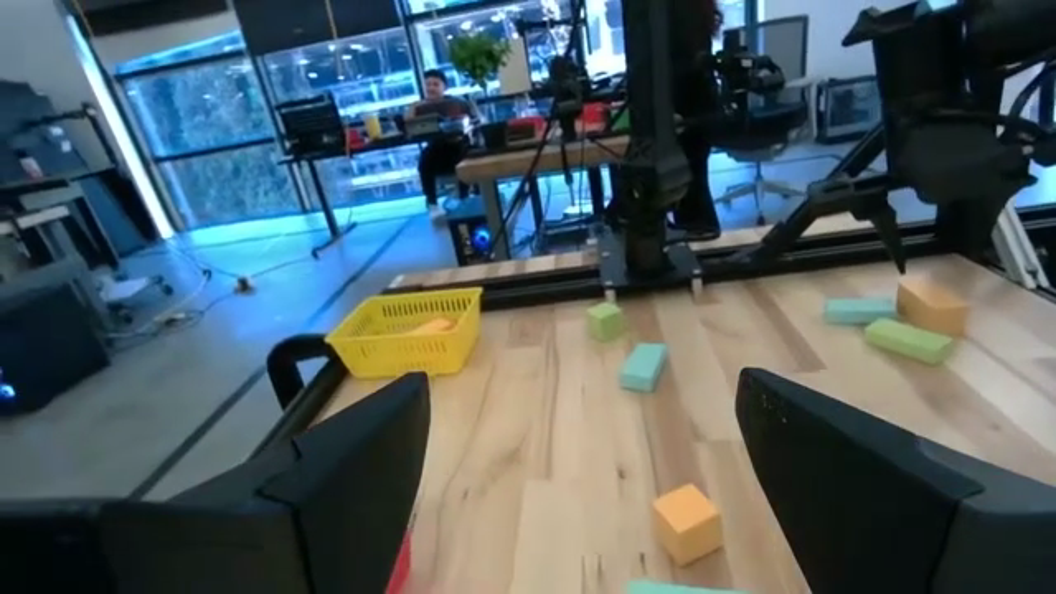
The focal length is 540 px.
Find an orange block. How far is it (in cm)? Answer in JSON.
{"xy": [687, 525], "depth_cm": 31.2}
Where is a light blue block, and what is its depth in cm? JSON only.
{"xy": [644, 365], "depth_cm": 50.4}
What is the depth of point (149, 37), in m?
4.158
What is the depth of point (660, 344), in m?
0.561
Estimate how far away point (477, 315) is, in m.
0.626
